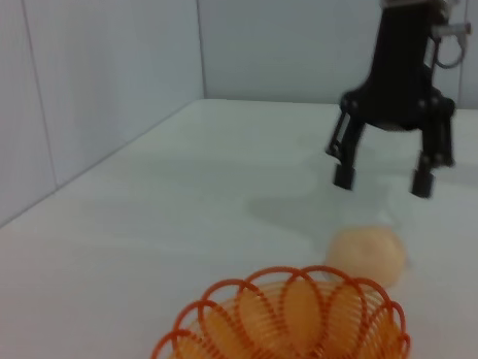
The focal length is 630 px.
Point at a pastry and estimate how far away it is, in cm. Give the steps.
Position in the image: (368, 253)
Edge pixels: (333, 237), (406, 265)
Size in the image = √((406 − 333)² + (265 − 237)²) = 78 px
True size ≈ 6.0 cm
Distance = focal length × true size ÷ size in the image = 630 × 6.0 ÷ 78 = 48.5 cm
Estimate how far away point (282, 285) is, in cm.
41.2
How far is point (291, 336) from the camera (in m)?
0.40
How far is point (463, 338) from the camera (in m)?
0.42
